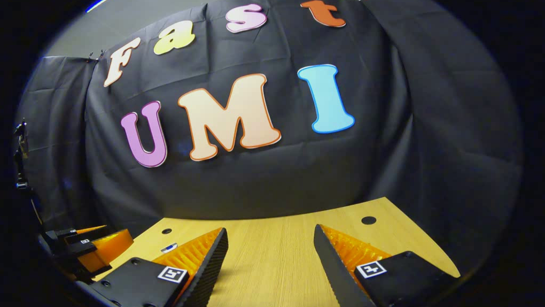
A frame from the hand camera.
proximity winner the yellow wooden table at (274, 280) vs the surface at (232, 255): The yellow wooden table at (274, 280).
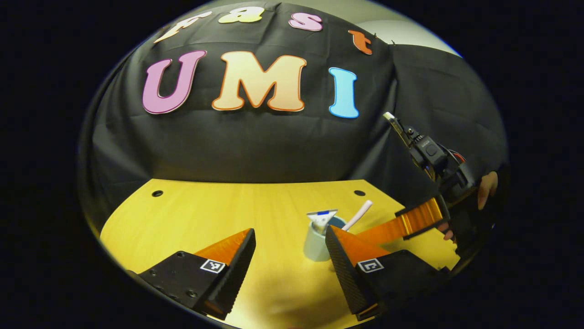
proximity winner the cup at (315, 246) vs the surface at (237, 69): The cup at (315, 246).
